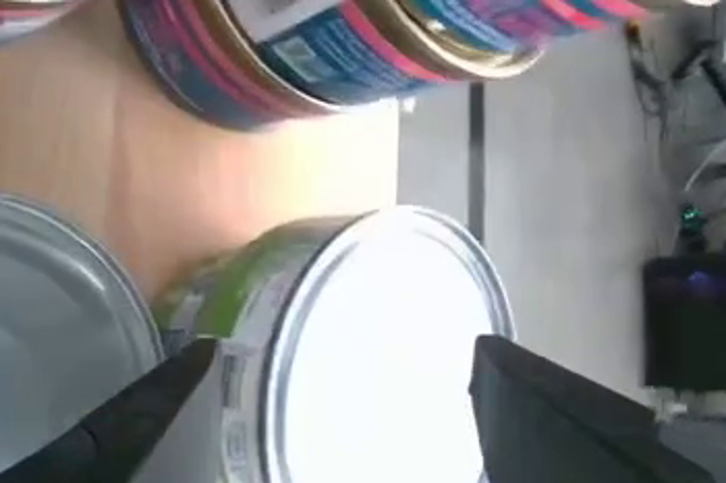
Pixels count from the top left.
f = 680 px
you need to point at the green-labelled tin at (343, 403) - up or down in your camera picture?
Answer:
down
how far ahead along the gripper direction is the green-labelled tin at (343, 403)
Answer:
1.0 in
